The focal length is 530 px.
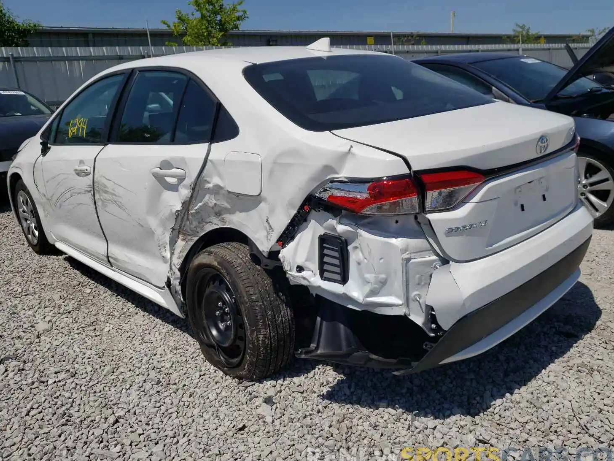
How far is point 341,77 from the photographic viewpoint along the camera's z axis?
2991 mm

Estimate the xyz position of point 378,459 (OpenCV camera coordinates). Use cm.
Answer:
(31, 98, 226)

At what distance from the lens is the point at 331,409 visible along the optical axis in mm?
2616

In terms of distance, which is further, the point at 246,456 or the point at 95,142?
the point at 95,142

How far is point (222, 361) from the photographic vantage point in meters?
2.92

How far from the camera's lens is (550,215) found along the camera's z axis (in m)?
2.53

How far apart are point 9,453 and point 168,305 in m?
1.06

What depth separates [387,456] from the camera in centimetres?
228

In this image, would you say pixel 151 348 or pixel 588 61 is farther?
pixel 588 61

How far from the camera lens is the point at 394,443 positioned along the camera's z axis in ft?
7.71

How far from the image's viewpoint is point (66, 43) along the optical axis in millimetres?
30475

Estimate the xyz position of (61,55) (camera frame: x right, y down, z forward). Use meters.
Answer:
(-6.69, -4.76, 14.64)

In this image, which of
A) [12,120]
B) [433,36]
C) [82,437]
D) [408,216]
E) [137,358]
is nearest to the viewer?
[408,216]

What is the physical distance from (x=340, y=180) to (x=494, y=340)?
3.22ft

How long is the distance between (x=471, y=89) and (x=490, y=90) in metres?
2.12

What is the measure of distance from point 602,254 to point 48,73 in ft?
47.4

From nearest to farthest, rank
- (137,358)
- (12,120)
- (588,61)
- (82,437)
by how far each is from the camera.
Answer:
(82,437), (137,358), (588,61), (12,120)

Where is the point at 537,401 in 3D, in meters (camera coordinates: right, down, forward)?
(1.10, 0.82, 2.52)

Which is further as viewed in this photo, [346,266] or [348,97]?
[348,97]

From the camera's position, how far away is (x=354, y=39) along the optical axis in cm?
3931

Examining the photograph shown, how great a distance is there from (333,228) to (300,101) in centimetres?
76

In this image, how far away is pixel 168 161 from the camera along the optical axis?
286 centimetres

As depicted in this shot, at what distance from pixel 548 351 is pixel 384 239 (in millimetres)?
1477
